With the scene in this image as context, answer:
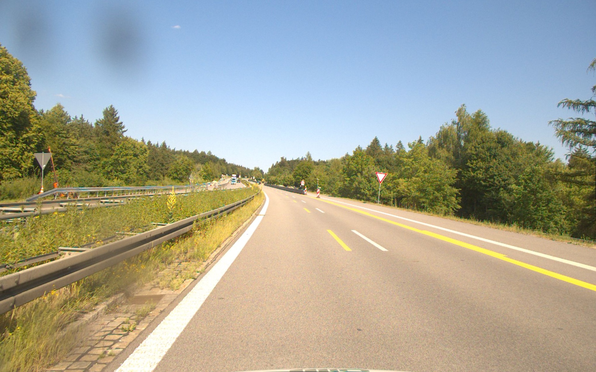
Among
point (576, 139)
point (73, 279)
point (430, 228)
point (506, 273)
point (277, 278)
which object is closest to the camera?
point (73, 279)

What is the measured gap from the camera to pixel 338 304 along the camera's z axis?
6469 millimetres

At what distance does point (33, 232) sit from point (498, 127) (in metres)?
81.4

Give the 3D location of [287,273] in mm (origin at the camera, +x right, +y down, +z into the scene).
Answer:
(-267, 1504, 8710)

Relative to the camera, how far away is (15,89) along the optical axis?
67.0m

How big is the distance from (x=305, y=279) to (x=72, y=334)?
4211mm

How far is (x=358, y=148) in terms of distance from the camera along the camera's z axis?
73.3 meters

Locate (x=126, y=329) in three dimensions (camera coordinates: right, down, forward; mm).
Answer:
(-1868, 1483, 5305)

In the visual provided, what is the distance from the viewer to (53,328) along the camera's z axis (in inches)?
175

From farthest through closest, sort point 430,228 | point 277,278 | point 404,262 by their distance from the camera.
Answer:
1. point 430,228
2. point 404,262
3. point 277,278

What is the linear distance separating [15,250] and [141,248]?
2365 mm

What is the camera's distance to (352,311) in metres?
6.08

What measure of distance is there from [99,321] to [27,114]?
73.6 metres

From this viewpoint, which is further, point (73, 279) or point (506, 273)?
point (506, 273)

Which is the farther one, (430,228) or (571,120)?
(571,120)

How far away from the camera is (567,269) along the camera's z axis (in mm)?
9485

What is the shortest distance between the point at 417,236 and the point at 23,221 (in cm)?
1146

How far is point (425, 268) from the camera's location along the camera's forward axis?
9246 mm

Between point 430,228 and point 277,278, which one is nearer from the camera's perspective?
point 277,278

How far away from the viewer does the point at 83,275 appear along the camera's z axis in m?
5.50

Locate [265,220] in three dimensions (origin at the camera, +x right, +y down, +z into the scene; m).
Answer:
(-1.60, 1.55, 21.48)

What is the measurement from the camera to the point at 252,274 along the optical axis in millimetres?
8496

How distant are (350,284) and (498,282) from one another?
7.74ft
